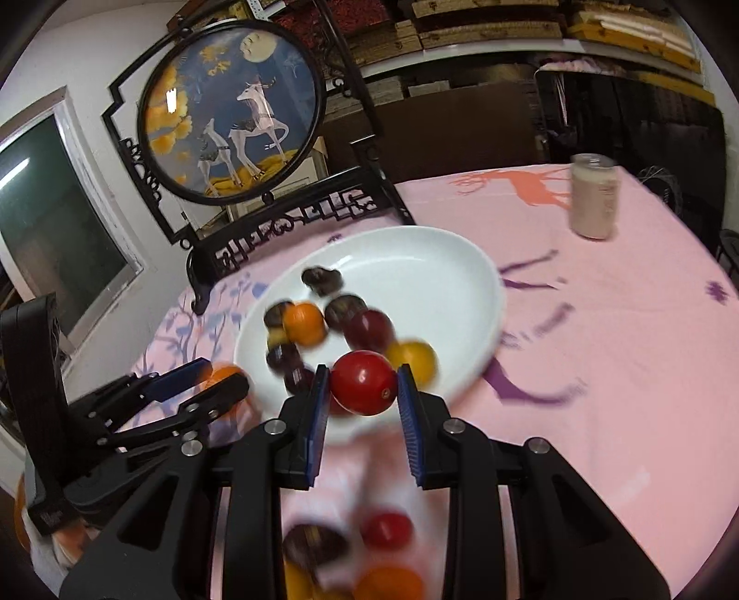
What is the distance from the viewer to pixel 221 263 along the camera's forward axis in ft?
1.540

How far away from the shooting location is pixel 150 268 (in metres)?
1.052

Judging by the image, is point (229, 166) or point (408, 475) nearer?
point (408, 475)

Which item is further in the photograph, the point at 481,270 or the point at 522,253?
the point at 522,253

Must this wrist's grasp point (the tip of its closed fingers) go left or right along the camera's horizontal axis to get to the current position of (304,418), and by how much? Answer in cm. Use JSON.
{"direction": "left", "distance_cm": 2.1}

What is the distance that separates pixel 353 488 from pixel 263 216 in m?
0.404

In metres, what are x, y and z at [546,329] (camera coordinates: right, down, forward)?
(0.148, 0.023, 0.198)

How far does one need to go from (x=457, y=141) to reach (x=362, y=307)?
928mm

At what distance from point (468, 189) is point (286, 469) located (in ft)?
1.538

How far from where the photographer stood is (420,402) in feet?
0.308

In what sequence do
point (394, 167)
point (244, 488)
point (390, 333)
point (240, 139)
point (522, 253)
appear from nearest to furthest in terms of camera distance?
point (244, 488) < point (390, 333) < point (522, 253) < point (240, 139) < point (394, 167)

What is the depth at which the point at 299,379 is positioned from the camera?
8.00 inches

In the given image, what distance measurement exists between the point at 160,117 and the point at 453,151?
3.119ft

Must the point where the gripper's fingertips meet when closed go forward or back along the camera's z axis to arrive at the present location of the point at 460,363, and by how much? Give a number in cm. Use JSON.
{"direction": "forward", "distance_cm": 6.5}

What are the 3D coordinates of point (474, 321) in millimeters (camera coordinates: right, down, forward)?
(88, 17, 219)

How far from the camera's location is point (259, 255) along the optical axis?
49.2 cm

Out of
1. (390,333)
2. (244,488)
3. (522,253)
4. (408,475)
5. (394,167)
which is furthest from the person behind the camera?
(394,167)

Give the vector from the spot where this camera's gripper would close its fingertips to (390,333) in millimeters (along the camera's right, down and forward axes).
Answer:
(18, -11, 96)

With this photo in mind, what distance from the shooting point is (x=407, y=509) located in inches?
5.59

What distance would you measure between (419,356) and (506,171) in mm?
432

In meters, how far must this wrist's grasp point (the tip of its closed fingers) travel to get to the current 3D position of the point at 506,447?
0.073

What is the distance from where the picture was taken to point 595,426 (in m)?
0.128

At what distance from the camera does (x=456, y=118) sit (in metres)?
0.835

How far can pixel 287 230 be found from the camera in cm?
44.7

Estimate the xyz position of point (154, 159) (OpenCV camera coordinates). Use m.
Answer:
(-0.338, -0.228, 0.319)

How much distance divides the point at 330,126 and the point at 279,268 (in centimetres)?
88.1
